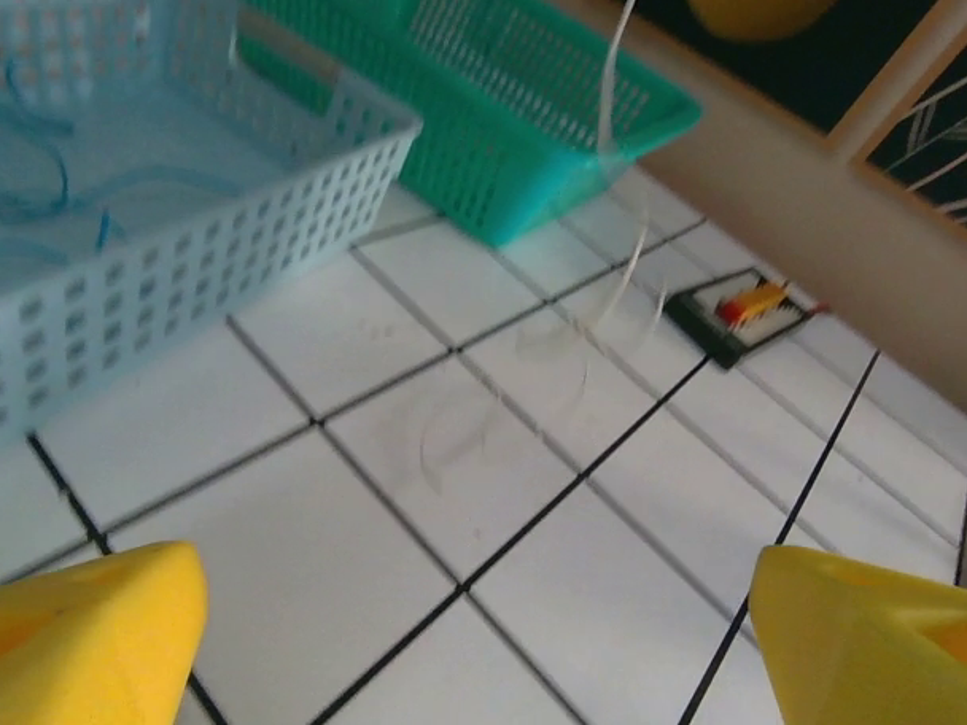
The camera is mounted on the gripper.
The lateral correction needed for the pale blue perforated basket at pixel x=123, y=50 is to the left.
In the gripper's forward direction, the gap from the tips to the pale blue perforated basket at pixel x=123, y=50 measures 14.6 in.
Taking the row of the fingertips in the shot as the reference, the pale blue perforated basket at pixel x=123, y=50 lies above it.
